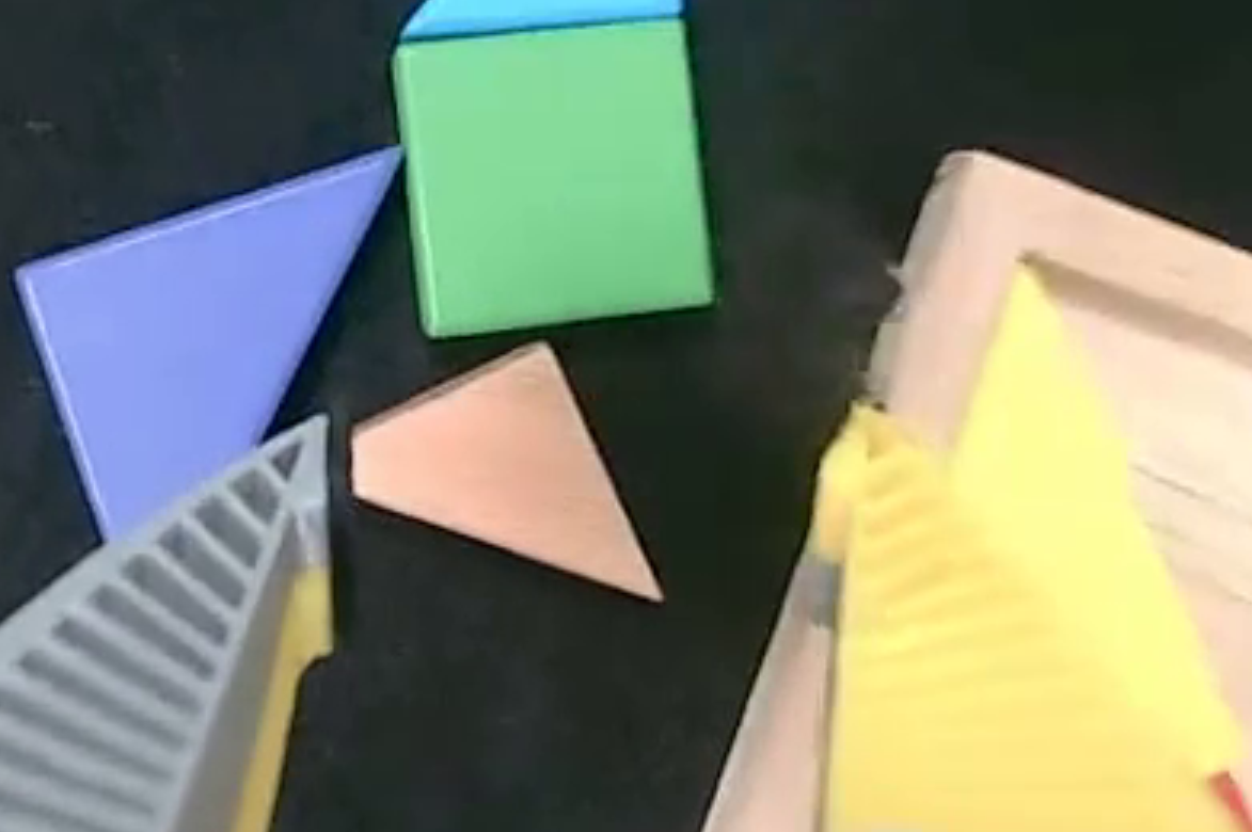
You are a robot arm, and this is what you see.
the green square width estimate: 3.3 centimetres.
